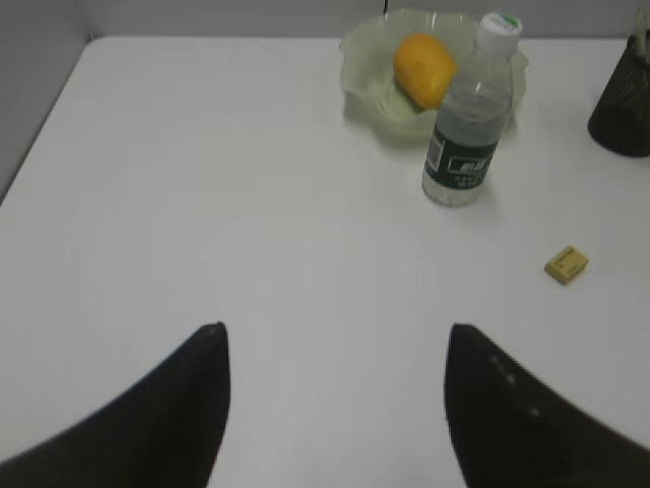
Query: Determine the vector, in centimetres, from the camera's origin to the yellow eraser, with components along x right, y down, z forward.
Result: 20.7, 3.5, 43.3
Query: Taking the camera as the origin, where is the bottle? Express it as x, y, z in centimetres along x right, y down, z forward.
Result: 12.4, -10.1, 40.8
